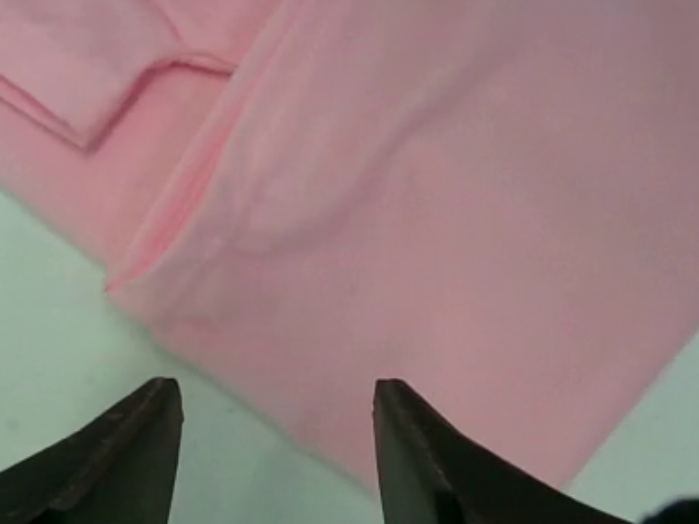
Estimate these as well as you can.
Left/right offset of the pink cloth near (463,133) with respect to the end effector? I need it in cm. Tell me briefly.

Roughly 5.9 centimeters to the right.

Report the distance the pink cloth near (463,133) lies ahead of the fingertips along the gripper's heading. I need it in cm. Tell me briefly.

About 11.6 centimeters, forward only.

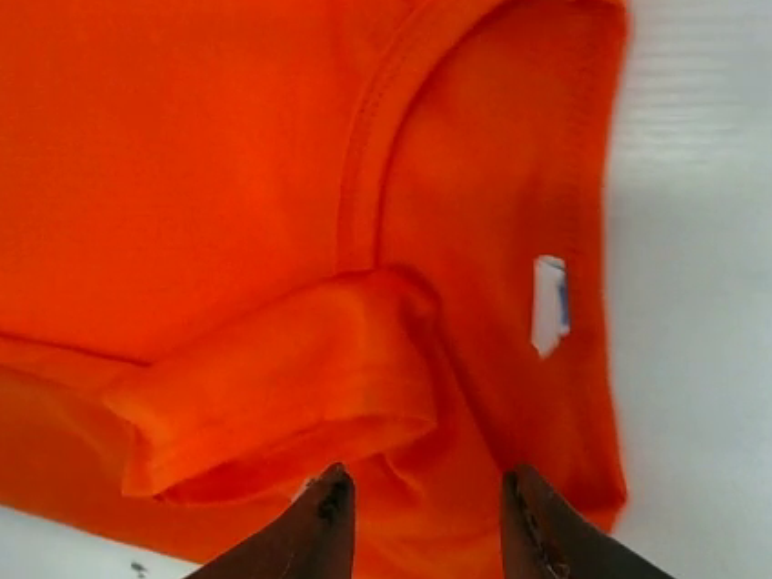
Left/right offset of the orange cloth near (206,199) with respect to the end effector? I need it in cm. Tell me briefly.

Roughly 7.5 centimeters to the left.

Report the distance the orange cloth near (206,199) lies ahead of the fingertips along the gripper's heading. I need it in cm. Tell me briefly.

About 13.5 centimeters, forward only.

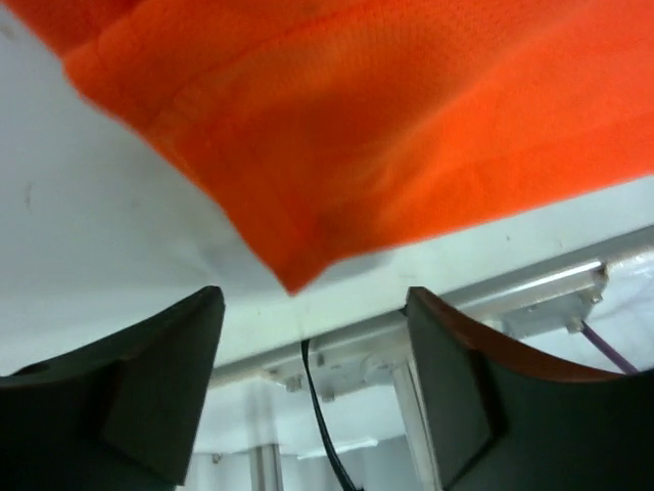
Left/right offset of the orange cloth near (348,127) with respect to the end effector? I need it in cm. Tell me briefly.

Roughly 1.1 centimeters to the right.

